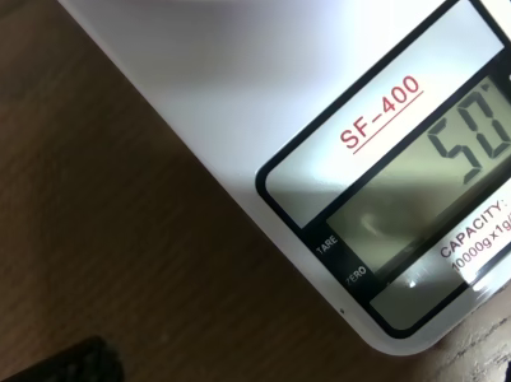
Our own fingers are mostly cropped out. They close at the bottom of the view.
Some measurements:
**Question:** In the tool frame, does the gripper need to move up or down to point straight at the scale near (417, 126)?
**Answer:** up

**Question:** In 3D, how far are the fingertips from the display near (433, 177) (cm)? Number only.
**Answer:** 5.4

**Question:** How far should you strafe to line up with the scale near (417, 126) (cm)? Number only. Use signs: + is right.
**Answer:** +2.5

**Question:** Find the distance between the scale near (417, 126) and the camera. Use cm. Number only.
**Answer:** 9.9

